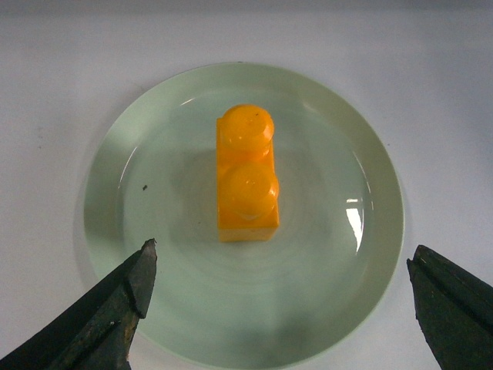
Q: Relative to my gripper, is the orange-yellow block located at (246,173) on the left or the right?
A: I'm going with left.
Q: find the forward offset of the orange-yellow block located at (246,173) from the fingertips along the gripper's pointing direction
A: The orange-yellow block located at (246,173): 2.1 in.
